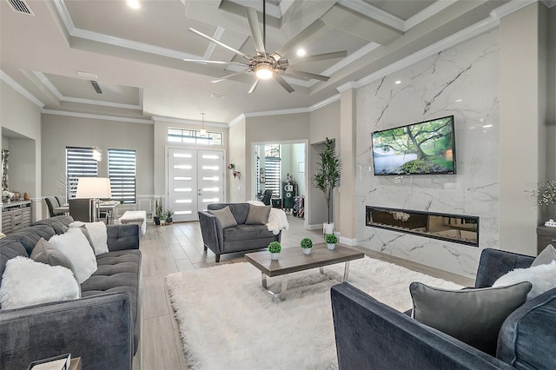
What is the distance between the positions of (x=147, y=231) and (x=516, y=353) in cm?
715

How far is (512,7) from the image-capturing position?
2.86 meters

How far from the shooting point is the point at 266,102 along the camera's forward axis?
6383mm

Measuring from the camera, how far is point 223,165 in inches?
343

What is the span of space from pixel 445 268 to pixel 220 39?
4.55 m

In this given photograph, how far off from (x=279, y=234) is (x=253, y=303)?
6.63ft

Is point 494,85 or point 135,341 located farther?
point 494,85

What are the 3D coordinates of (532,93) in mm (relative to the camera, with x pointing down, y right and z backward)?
(-963, 2669, -2760)

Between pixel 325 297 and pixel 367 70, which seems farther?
pixel 367 70

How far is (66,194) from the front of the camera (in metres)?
7.22

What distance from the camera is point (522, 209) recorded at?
2.83 m

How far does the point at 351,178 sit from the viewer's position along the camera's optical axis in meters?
5.18

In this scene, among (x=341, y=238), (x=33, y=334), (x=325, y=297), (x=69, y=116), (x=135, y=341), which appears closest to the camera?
(x=33, y=334)

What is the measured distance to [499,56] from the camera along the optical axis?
3111mm

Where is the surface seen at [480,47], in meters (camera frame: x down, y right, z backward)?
(-1.73, 2.55, -3.30)

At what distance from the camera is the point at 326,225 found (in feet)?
18.6

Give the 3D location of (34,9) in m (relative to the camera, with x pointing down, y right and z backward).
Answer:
(-1.95, -2.72, -2.93)

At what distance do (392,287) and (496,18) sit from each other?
10.9 feet

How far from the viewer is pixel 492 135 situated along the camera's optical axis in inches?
126

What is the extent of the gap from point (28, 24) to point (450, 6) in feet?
16.8

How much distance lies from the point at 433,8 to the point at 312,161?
4150 millimetres

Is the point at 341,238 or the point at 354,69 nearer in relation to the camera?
the point at 354,69

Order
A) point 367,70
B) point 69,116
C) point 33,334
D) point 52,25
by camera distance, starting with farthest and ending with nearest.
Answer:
point 69,116 > point 367,70 > point 52,25 > point 33,334
